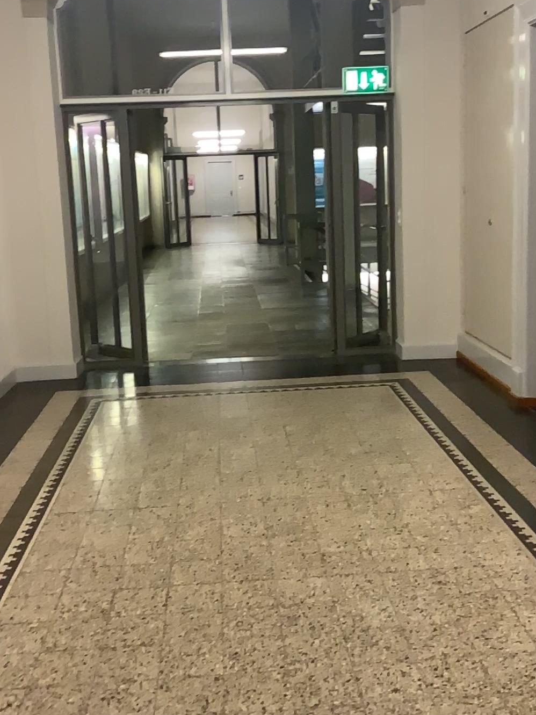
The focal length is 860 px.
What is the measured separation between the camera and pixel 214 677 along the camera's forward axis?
2678mm

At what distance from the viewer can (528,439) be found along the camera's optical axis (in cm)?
473

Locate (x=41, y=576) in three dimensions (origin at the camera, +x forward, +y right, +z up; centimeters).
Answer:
(337, -88, -84)

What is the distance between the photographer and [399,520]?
380cm

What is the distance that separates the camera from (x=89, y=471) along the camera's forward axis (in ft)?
14.7

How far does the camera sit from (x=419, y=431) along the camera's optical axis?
4992 mm

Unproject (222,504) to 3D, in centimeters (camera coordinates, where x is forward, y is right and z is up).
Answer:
(404, -21, -68)

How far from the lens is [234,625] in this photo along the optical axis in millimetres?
2978

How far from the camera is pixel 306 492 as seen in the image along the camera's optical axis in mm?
4163

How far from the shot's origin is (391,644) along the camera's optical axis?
281cm

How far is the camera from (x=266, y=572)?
3.35 m
